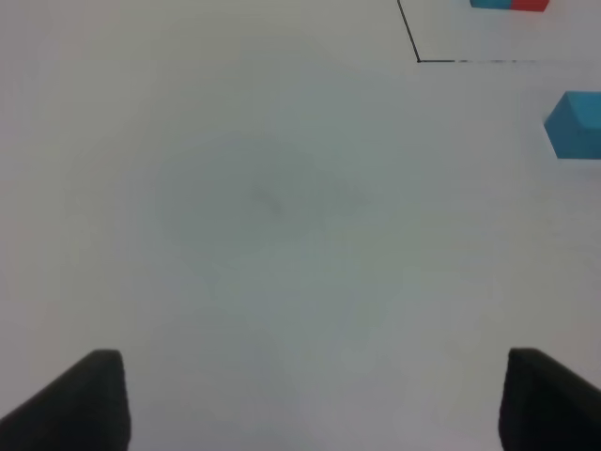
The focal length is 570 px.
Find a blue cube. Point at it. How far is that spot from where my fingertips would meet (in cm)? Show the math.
Where the fingertips would meet: pixel (321, 367), depth ≈ 12.4 cm
Blue cube: pixel (573, 126), depth ≈ 44.8 cm
Ahead = object depth − fingertip depth = 44.8 − 12.4 = 32.4 cm
Right of the fingertips ≈ 20.5 cm
Down from the fingertips ≈ -11.0 cm
Total distance = √(ahead² + right² + down²) = √(32.4² + 20.5² + (-11.0)²) = 39.9 cm
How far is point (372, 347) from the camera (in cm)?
35.5
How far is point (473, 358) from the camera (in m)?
0.114
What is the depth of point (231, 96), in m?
0.477
